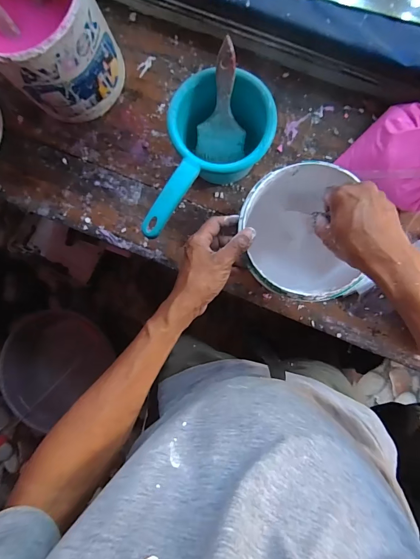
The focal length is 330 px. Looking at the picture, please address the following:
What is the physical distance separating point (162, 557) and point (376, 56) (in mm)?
638

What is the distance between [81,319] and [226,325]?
1.934 ft

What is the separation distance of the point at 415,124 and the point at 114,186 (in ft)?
1.622

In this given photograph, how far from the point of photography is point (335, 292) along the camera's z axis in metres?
0.405

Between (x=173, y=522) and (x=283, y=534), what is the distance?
0.247ft

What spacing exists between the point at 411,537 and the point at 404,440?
76.2 centimetres

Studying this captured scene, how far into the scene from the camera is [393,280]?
0.990 feet

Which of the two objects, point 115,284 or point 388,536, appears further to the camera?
point 115,284

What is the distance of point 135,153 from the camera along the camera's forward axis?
585 millimetres

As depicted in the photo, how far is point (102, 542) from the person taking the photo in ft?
0.730

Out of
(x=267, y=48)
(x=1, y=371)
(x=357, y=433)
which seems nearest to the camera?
(x=357, y=433)

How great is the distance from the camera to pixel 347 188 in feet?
1.093

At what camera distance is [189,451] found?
0.966 ft

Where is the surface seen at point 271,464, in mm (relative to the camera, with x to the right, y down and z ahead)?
(47, 141, 266)

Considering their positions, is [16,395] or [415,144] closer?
[415,144]

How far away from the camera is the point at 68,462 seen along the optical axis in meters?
0.308

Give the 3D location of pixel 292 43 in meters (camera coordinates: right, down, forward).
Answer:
(0.132, -0.381, 0.520)

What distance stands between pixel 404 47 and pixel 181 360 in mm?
615

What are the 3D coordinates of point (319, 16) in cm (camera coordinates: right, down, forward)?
(17.2, -41.7, 51.1)

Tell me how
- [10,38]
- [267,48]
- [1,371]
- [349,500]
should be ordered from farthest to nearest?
[1,371]
[267,48]
[10,38]
[349,500]

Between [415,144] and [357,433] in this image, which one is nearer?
[357,433]

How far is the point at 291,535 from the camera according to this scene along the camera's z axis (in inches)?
9.39

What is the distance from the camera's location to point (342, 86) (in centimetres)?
54.1
